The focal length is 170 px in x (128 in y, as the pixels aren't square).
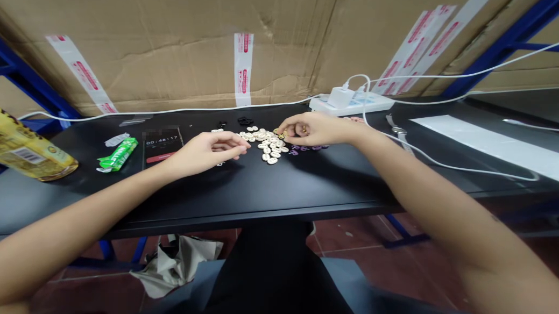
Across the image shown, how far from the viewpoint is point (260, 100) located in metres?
0.486

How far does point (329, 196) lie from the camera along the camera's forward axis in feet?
1.013

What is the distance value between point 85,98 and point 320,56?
2.095 feet

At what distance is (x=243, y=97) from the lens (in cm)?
46.0

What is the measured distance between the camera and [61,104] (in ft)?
1.039

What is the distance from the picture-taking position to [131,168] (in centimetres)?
26.2

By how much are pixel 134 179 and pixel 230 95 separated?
381 millimetres

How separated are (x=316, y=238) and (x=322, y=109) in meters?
0.904

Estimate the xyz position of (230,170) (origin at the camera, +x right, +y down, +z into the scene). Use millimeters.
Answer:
(-83, 30, 279)

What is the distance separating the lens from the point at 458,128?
0.479 m

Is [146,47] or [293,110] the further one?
[293,110]

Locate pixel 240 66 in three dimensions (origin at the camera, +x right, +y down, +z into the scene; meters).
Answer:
(-0.099, -0.309, 0.394)

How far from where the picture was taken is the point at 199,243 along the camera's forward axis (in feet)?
2.662

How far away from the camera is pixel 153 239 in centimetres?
84.0

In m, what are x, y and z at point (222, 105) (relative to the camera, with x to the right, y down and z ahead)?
(-0.162, -0.194, 0.443)

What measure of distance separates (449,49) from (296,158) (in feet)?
1.865

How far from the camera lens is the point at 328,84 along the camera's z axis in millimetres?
496

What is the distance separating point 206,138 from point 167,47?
1.143ft

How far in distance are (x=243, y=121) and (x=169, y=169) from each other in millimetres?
251
